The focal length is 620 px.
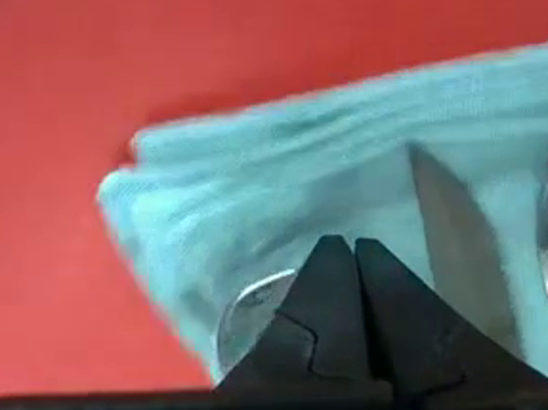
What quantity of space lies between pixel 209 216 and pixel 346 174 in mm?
28

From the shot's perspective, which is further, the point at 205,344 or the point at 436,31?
the point at 205,344

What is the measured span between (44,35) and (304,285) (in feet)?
0.222

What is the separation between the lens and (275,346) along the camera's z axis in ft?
0.226

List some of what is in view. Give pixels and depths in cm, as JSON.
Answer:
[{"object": "blue napkin", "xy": [340, 201], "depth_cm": 11.4}, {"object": "knife", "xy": [459, 254], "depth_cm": 11.9}]

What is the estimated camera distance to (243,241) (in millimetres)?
120

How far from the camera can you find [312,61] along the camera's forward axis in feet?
0.370

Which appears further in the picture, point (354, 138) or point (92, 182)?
point (92, 182)

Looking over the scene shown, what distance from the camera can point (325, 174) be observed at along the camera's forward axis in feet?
0.368

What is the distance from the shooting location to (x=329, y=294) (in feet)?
0.270

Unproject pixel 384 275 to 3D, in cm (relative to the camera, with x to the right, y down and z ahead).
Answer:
(1.6, 1.0, 8.9)

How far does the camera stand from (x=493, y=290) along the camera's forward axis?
0.402ft

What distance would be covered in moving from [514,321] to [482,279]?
13 millimetres

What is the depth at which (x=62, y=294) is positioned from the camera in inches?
5.80

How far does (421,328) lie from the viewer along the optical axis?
7.3cm

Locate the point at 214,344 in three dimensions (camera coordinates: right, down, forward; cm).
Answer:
(-1.2, 2.9, 13.1)

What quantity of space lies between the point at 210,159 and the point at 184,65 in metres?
0.018
